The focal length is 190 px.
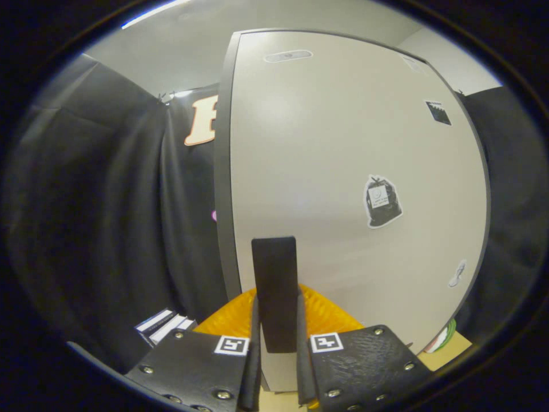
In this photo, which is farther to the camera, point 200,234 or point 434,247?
point 200,234

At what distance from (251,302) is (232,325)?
2.9cm

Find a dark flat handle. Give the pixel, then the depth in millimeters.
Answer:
(274, 269), 116 millimeters

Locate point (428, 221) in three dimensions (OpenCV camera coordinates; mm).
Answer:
(156, 16, 143)

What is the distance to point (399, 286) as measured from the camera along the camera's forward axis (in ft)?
0.48

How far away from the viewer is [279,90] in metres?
0.16

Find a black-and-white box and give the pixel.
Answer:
(164,329)

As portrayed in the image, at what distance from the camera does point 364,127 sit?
0.15 metres

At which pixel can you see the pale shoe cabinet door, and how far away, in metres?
(343, 149), 0.151 metres

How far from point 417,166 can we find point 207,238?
0.76 m

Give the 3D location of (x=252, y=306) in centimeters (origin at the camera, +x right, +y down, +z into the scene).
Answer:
(-1.4, 7.3, 10.2)

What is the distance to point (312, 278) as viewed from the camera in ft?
0.49

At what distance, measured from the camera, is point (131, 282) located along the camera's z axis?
1.650 ft

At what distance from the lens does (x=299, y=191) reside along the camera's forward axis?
0.16 metres

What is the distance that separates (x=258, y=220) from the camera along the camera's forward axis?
0.526 feet

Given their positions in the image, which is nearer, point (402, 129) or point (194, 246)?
point (402, 129)

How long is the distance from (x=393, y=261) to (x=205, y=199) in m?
0.73

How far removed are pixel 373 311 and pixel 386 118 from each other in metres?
0.23

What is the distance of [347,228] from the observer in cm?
15.1
